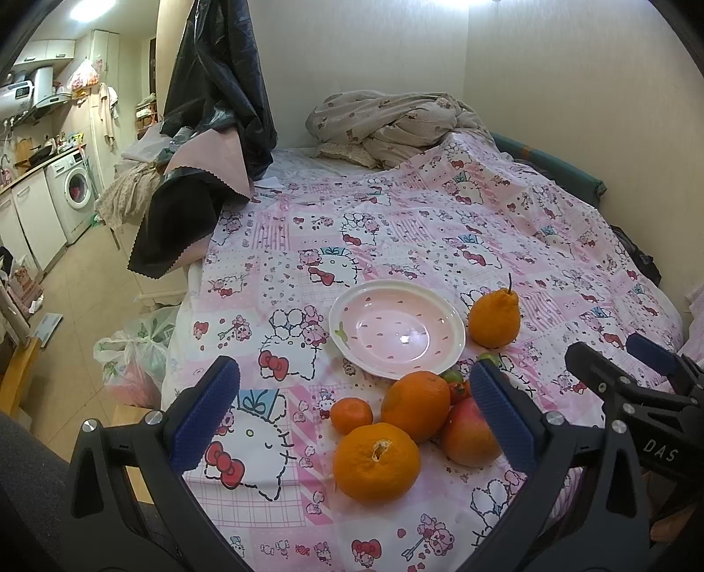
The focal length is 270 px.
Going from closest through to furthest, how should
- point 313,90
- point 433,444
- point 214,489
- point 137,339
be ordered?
point 214,489, point 433,444, point 137,339, point 313,90

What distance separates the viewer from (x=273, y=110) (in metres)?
1.332

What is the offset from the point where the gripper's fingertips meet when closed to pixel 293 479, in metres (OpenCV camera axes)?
(-0.060, 0.162, 0.082)

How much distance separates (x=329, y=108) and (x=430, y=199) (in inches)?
29.43

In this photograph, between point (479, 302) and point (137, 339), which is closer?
point (479, 302)

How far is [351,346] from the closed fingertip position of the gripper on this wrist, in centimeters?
24.4

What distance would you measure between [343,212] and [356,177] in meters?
0.370

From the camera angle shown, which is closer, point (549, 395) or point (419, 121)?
point (549, 395)

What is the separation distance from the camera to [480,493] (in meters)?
0.197

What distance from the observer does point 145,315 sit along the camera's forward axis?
648 mm

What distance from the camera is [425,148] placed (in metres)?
0.963

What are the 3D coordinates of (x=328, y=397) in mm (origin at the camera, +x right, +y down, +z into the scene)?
(-30, 138, 301)

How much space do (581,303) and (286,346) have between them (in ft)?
1.951

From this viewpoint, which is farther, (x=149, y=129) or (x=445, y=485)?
(x=149, y=129)

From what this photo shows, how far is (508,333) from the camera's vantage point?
348 mm

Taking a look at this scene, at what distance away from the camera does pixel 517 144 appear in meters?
1.114

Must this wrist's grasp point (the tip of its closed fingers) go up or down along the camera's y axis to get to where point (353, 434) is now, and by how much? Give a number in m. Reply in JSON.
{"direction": "down", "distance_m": 0.105}

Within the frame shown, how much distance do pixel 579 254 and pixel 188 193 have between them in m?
1.008

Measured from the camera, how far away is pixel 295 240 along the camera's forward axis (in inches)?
23.09

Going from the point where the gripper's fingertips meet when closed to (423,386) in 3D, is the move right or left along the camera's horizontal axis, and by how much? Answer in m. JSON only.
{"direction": "right", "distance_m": 0.070}

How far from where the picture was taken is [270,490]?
0.199 meters

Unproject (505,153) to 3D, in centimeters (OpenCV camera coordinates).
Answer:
(70.2, -59.3, 101.4)

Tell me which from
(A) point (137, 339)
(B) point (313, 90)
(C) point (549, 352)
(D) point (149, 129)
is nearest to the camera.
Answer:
(C) point (549, 352)

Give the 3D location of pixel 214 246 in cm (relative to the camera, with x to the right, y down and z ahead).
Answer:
(-28.6, -7.3, 50.4)

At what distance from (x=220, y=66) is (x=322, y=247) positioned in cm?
75.8

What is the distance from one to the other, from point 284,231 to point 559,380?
2.038 ft

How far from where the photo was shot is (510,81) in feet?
3.568
